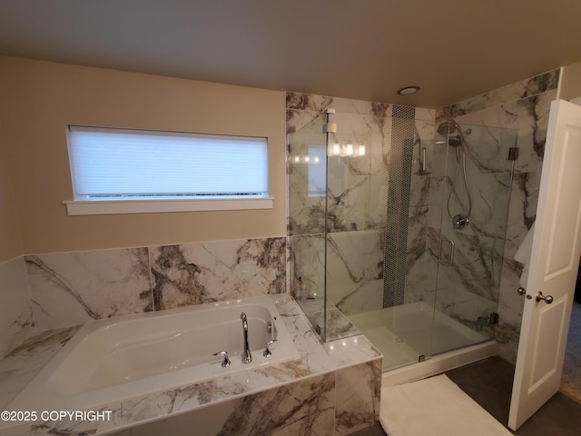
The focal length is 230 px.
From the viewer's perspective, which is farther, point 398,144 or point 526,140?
point 398,144

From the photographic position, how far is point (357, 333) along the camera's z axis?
1.74 m

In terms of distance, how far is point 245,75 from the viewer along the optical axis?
1763 mm

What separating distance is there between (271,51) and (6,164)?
189 centimetres

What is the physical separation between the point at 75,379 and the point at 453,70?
324cm

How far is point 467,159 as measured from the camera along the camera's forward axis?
2.27 meters

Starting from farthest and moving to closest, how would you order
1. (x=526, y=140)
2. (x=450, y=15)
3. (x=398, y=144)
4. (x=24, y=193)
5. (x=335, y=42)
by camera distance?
1. (x=398, y=144)
2. (x=526, y=140)
3. (x=24, y=193)
4. (x=335, y=42)
5. (x=450, y=15)

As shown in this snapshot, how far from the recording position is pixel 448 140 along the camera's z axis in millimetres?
2377

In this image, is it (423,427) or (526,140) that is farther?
(526,140)

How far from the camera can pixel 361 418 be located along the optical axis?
1497 millimetres

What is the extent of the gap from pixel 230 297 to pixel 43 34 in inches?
81.3

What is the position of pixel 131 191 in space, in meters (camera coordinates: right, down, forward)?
(-1.25, -0.21, 1.83)

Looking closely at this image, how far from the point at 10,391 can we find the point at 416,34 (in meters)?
2.87

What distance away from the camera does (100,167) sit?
1.76m

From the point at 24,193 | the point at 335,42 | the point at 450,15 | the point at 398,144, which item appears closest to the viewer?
the point at 450,15

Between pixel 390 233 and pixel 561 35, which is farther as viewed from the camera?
pixel 390 233

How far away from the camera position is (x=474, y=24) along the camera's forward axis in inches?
46.7

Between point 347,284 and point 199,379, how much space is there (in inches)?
60.1

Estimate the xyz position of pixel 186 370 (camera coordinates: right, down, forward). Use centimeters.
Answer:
(-61, 89, 137)

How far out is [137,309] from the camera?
191 cm

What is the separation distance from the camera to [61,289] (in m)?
1.73

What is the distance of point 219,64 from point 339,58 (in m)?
0.81

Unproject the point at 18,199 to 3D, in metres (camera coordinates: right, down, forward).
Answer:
(-1.86, -0.13, 1.60)
